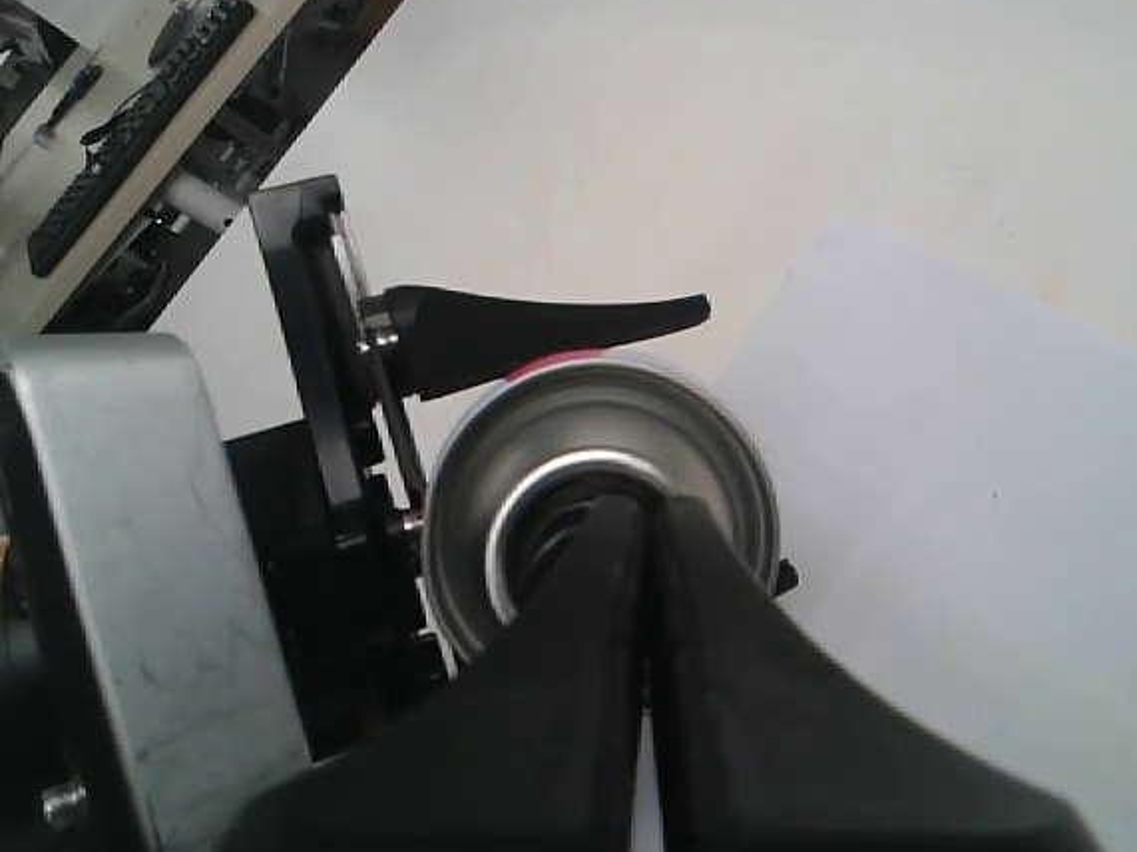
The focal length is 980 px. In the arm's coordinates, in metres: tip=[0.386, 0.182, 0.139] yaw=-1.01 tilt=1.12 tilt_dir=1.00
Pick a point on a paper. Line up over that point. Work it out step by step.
Paper: at (1028, 520)
Going straight down, the gripper lands at: (1088, 810)
Error right in the picture ≈ 0.001 m
Error up in the picture ≈ 0.071 m
Picture right, in the arm's axes = (cos(yaw), sin(yaw)) = (cos(-1.01), sin(-1.01)) = (0.532, -0.847)
Picture up, in the arm's axes = (-sin(yaw), cos(yaw)) = (0.847, 0.532)
Move = error right × picture right + error up × picture up = 0.001 × (0.532, -0.847) + 0.071 × (0.847, 0.532) = (0.061, 0.037) m
Goal = tip + move = (0.386, 0.182) + (0.061, 0.037) = (0.447, 0.219) m
Distance to move = √(0.061² + 0.037²) = 0.071 m
Already lined up (within 0.02 m)? 0.071 ≥ 0.02, so no
